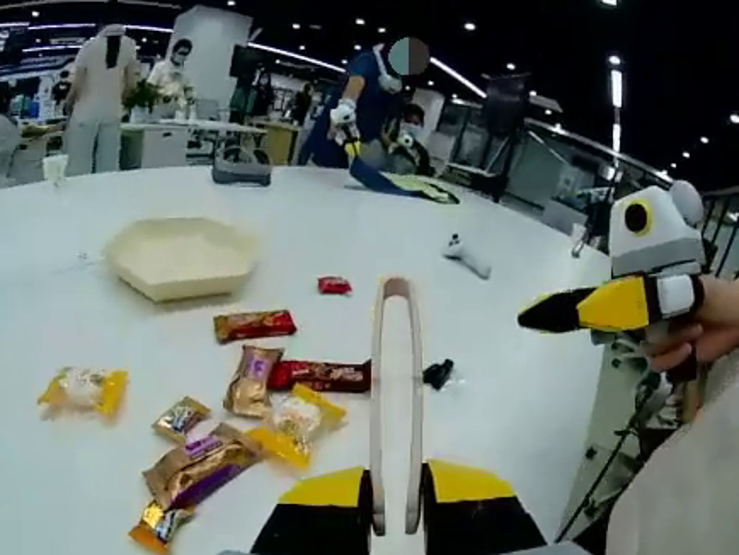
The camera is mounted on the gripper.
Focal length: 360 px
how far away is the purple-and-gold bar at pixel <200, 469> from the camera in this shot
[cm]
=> 17.9 cm
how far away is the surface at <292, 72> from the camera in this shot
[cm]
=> 531.1 cm
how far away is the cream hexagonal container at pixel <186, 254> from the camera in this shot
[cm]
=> 44.9 cm
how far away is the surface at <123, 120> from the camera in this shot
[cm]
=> 232.8 cm
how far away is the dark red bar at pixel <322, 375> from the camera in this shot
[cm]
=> 29.9 cm
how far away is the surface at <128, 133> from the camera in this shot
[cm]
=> 227.6 cm
